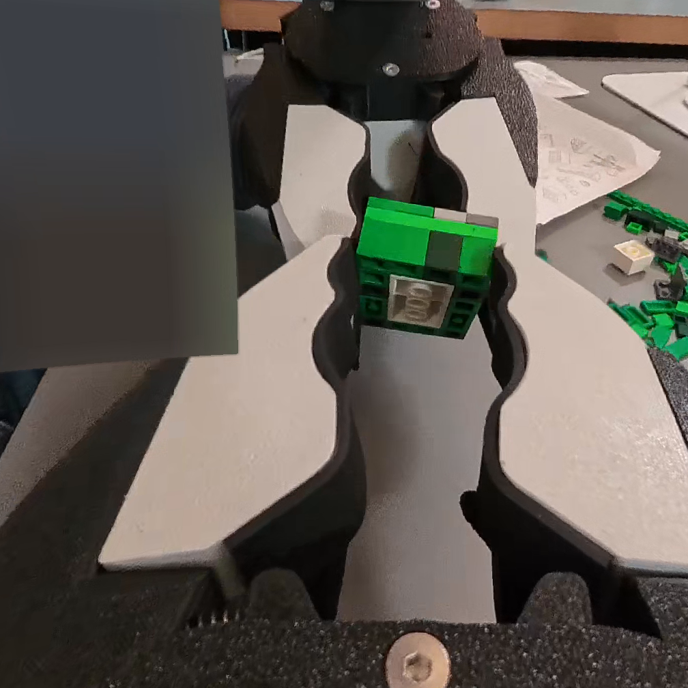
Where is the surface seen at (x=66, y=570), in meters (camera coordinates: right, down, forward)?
(-0.029, 0.024, 0.069)

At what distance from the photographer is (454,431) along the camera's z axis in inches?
8.50

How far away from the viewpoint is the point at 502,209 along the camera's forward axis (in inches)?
6.28

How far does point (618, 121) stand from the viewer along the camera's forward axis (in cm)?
44.6

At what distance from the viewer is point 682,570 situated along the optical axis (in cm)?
5.9

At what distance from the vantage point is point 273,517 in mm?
70

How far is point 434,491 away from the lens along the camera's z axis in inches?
7.83

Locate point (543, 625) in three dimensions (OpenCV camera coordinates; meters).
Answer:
(0.021, 0.028, 0.057)

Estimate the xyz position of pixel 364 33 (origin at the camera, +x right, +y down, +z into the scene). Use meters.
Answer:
(0.009, -0.114, 0.190)

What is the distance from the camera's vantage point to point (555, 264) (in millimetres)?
294

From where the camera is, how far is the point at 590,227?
12.62 inches

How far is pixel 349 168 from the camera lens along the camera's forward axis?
6.71 inches
